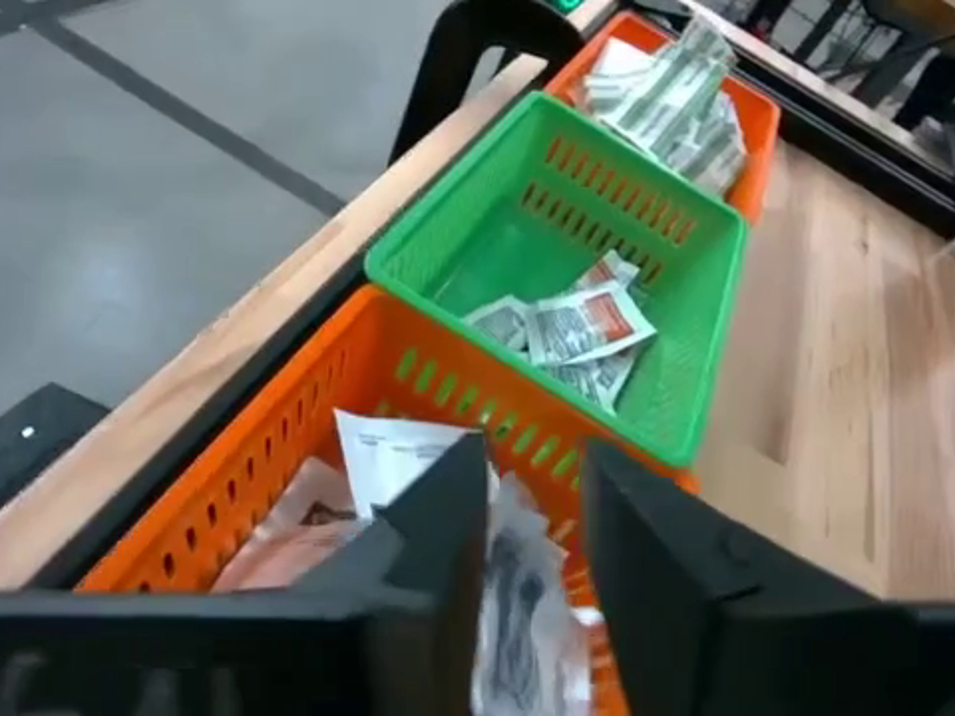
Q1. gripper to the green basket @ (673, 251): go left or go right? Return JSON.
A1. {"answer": "right"}

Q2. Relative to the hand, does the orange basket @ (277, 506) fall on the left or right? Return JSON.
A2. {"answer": "left"}

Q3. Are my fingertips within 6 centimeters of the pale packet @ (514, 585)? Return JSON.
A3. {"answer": true}

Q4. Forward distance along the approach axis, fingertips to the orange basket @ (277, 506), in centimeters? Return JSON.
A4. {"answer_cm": 6}

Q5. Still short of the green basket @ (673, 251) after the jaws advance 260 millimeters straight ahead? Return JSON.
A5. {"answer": false}

